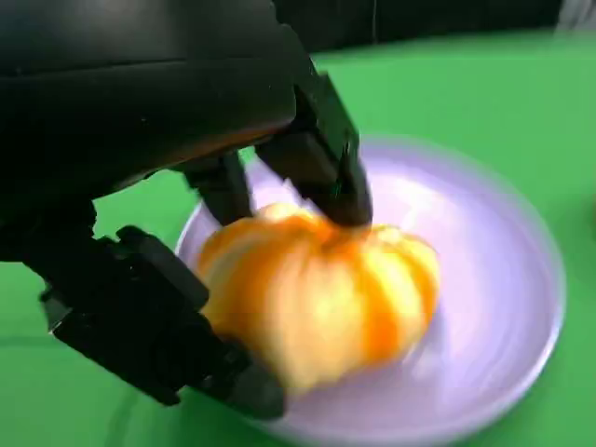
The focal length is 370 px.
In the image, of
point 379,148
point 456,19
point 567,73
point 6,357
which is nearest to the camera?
point 6,357

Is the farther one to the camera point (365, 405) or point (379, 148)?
point (379, 148)

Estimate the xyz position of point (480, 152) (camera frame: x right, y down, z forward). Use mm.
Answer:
(139, -57, 286)

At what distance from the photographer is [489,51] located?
428 mm

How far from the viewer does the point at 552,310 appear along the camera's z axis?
0.169 m

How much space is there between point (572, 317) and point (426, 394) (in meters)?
0.089

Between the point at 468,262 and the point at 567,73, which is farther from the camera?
the point at 567,73

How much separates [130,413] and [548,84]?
43.7 cm

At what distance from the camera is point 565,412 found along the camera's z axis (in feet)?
0.491

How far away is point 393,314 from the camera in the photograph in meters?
0.138

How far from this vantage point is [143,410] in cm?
16.5

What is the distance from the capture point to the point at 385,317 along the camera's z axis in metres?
0.138

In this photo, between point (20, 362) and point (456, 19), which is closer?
point (20, 362)

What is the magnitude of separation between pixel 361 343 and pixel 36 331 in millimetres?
179

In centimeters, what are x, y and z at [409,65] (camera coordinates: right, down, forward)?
(12.2, -18.3, 41.8)

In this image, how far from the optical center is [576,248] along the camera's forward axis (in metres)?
0.210

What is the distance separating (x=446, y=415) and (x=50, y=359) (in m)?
0.192

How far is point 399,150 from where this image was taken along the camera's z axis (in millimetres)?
273

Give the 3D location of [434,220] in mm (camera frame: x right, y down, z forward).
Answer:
(82, -3, 230)

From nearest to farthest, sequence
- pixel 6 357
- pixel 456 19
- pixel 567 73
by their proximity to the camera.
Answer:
pixel 6 357 → pixel 567 73 → pixel 456 19

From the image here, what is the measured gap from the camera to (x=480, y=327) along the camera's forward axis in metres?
0.175

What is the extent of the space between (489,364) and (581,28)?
2.707ft

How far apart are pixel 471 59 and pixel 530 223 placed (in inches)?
11.53
